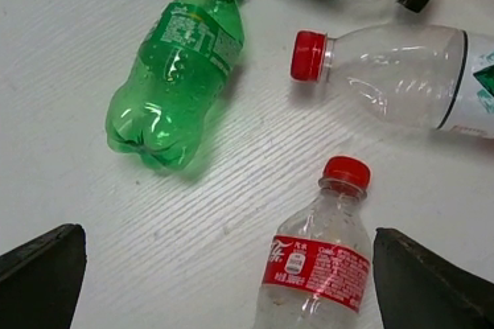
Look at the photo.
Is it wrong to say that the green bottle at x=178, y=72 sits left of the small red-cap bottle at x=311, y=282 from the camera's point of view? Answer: no
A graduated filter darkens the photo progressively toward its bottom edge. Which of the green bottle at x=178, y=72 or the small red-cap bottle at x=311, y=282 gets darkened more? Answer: the small red-cap bottle
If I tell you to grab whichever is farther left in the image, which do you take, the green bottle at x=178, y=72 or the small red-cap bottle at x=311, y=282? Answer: the green bottle
